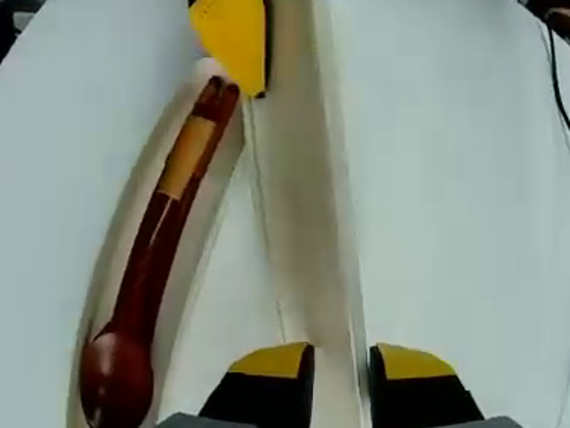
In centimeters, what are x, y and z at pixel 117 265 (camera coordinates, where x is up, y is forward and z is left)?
(-2.8, 15.5, 9.2)

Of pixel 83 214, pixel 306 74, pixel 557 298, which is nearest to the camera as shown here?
pixel 306 74

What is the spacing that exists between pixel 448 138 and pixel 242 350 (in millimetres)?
205

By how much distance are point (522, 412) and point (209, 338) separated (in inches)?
10.15

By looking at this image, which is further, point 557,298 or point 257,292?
point 557,298

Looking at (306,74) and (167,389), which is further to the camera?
(167,389)

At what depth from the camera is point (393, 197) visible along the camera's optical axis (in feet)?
0.64

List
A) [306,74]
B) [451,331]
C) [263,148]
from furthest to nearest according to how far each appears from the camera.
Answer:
1. [451,331]
2. [263,148]
3. [306,74]

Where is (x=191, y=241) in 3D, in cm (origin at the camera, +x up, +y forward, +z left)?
(-1.5, 16.6, 5.1)

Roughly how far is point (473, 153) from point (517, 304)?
0.427 ft

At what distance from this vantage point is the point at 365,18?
0.23 meters

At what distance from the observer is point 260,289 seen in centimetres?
16.7

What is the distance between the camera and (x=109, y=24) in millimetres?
183

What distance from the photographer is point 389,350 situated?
9.6 cm

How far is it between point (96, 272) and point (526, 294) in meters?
0.31

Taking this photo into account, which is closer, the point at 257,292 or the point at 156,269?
the point at 156,269

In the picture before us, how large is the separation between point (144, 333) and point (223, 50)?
0.13 metres

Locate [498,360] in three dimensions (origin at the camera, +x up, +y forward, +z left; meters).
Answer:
(-0.115, 0.182, -0.154)

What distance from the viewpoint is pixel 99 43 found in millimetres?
179

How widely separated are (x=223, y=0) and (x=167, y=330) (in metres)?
0.15

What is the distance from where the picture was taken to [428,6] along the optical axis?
0.833 ft

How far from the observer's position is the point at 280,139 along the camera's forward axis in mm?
119

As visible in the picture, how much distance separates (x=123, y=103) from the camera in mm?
174
